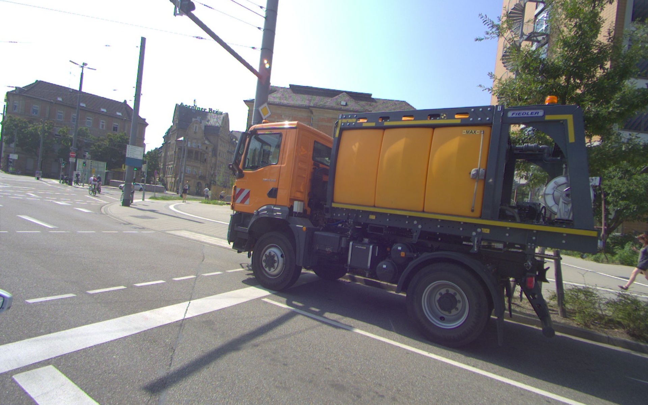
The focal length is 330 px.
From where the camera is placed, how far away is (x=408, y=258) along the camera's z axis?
15.5ft

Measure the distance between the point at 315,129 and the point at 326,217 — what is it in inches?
66.1

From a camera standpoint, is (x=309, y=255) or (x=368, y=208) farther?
(x=309, y=255)

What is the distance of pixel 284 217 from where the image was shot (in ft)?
19.1

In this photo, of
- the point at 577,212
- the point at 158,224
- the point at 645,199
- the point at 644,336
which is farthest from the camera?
the point at 645,199

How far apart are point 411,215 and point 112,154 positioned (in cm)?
8112

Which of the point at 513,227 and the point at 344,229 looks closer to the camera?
the point at 513,227

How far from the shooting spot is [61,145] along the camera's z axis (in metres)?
72.3

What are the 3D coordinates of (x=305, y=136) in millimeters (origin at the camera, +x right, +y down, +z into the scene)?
(-365, -1318, 6109)

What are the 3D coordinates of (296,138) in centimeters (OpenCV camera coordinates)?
(-52, -126, 596)

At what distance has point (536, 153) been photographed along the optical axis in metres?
5.70

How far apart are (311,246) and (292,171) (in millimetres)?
1325

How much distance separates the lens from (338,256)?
5496 millimetres

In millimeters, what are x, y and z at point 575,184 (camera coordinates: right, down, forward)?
(3038, -316, 4048)

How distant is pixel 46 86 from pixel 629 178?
321 feet

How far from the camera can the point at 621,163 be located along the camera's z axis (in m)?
5.70

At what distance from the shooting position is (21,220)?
10.7 m

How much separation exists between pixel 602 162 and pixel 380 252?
402 centimetres

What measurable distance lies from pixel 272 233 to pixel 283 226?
0.33 m

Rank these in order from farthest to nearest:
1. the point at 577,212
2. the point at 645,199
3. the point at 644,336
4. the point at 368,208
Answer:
the point at 645,199 → the point at 644,336 → the point at 368,208 → the point at 577,212

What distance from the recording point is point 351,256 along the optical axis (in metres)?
5.63

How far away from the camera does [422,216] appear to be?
181 inches

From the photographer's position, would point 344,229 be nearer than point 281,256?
No
